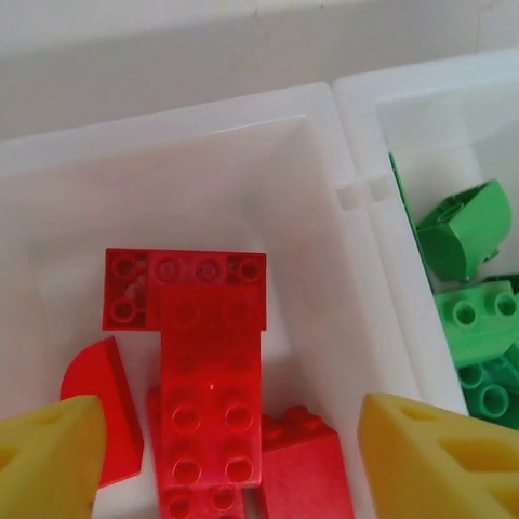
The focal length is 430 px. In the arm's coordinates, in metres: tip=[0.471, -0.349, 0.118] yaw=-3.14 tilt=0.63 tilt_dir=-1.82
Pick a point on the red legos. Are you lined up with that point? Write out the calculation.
Red legos: at (202, 357)
Where the gripper would land if lowered vertically: (209, 391)
Error right in the picture ~ -0.002 m
Error up in the picture ~ 0.011 m
Picture right, in the arm's axes = (cos(yaw), sin(yaw)) = (cos(-3.14), sin(-3.14)) = (-1.000, -0.002)
Picture up, in the arm's axes = (-sin(yaw), cos(yaw)) = (0.002, -1.000)
Move = error right * picture right + error up * picture up = -0.002 * (-1.000, -0.002) + 0.011 * (0.002, -1.000) = (0.002, -0.011) m
Goal = tip + move = (0.471, -0.349) + (0.002, -0.011) = (0.473, -0.360) m
Length of the move = sqrt(0.002**2 + (-0.011)**2) = 0.011 m
Lined up (within 0.02 m)? 0.011 < 0.02, so yes
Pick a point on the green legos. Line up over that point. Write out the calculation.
Green legos: at (484, 315)
Where the gripper would land if lowered vertically: (209, 391)
Error right in the picture ~ 0.094 m
Error up in the picture ~ 0.023 m
Picture right, in the arm's axes = (cos(yaw), sin(yaw)) = (cos(-3.14), sin(-3.14)) = (-1.000, -0.002)
Picture up, in the arm's axes = (-sin(yaw), cos(yaw)) = (0.002, -1.000)
Move = error right * picture right + error up * picture up = 0.094 * (-1.000, -0.002) + 0.023 * (0.002, -1.000) = (-0.094, -0.023) m
Goal = tip + move = (0.471, -0.349) + (-0.094, -0.023) = (0.377, -0.372) m
Length of the move = sqrt((-0.094)**2 + (-0.023)**2) = 0.097 m
Lined up before the move (within 0.02 m)? 0.097 >= 0.02, so no
